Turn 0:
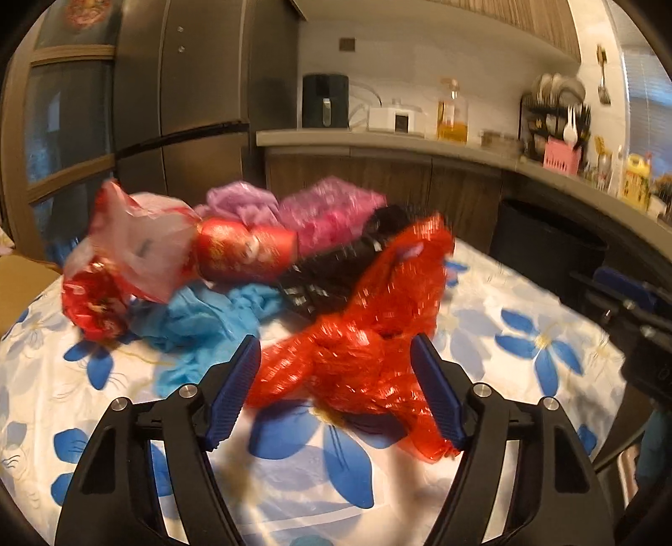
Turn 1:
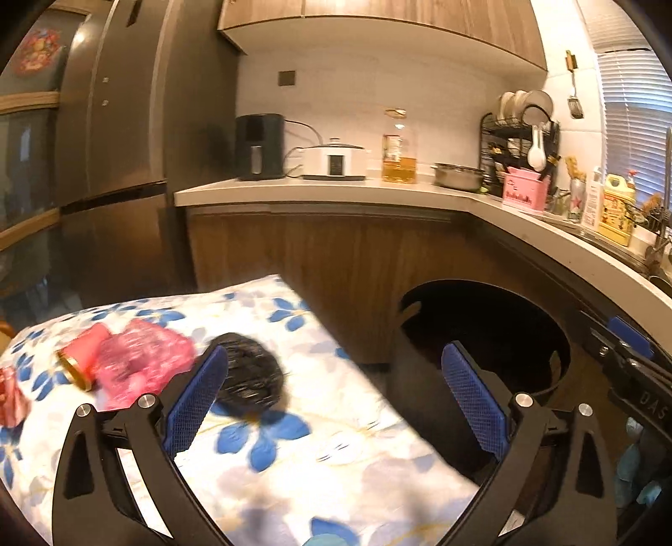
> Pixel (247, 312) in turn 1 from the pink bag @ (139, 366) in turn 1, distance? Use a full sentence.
Going straight from pixel (247, 312) in turn 1 to the pink bag @ (139, 366) in turn 1 covers 23.7 cm.
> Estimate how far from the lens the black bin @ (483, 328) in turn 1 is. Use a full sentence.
Looking through the camera, the black bin @ (483, 328) in turn 1 is about 35.2 cm away.
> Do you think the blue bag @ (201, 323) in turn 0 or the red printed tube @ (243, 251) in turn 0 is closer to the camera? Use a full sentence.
Of the blue bag @ (201, 323) in turn 0 and the red printed tube @ (243, 251) in turn 0, nearest the camera position is the blue bag.
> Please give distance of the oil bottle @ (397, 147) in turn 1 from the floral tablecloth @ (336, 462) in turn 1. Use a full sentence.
Measured point to point, the oil bottle @ (397, 147) in turn 1 and the floral tablecloth @ (336, 462) in turn 1 are 110.0 cm apart.
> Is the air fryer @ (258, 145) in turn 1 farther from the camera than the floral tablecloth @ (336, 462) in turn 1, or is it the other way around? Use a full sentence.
Between the air fryer @ (258, 145) in turn 1 and the floral tablecloth @ (336, 462) in turn 1, the more distant from the lens is the air fryer.
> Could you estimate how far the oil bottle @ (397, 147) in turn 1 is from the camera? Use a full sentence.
The oil bottle @ (397, 147) in turn 1 appears at a camera distance of 98.5 cm.
